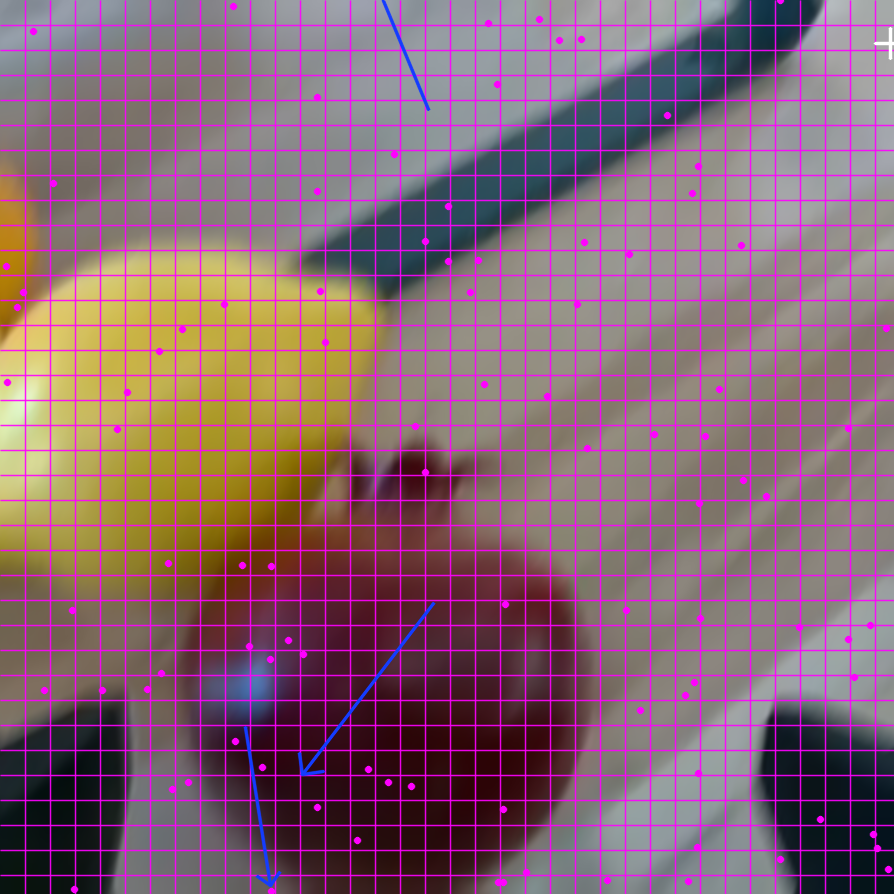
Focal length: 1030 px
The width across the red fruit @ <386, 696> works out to two inches.
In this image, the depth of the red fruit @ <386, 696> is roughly four inches.
